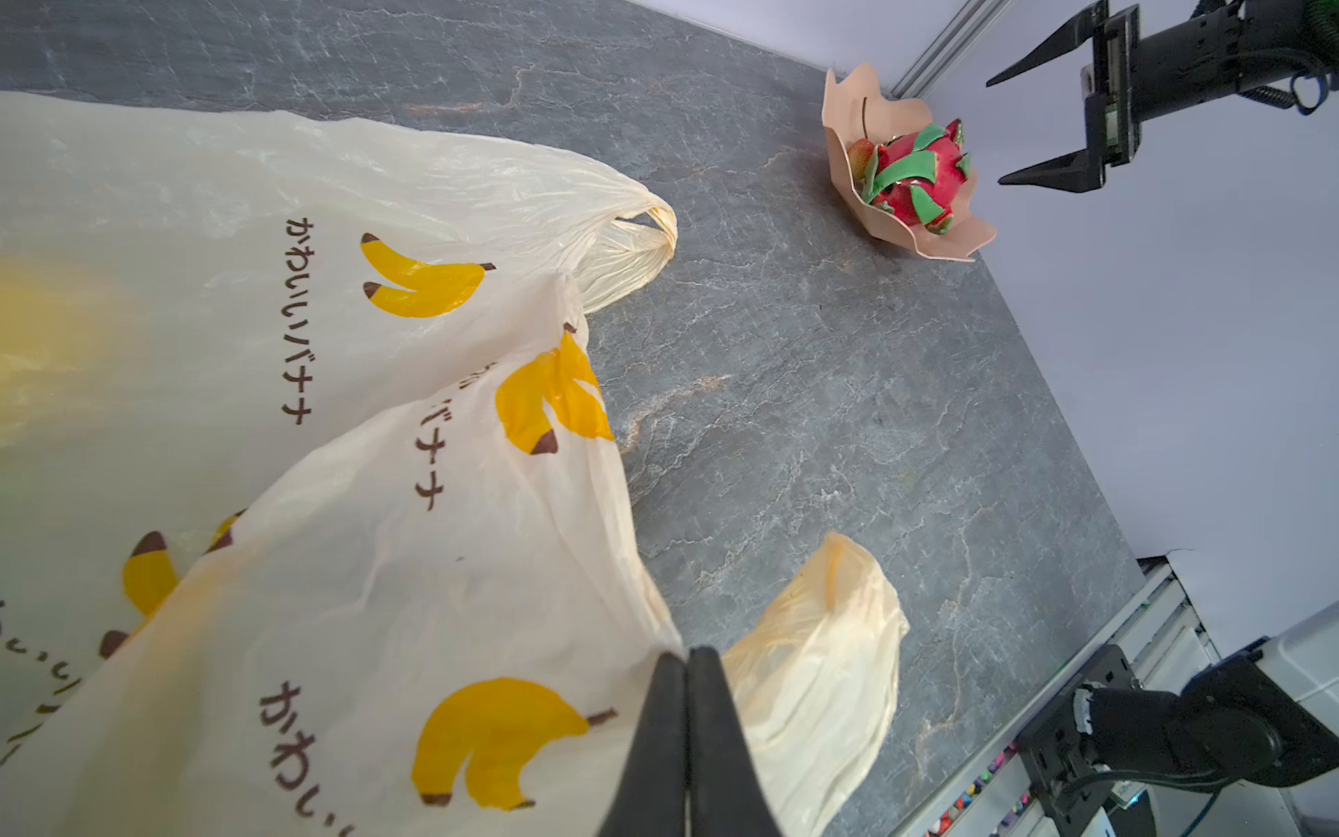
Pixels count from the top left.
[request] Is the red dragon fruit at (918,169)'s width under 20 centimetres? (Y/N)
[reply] Y.
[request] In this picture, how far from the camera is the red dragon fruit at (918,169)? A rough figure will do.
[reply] About 46 centimetres.
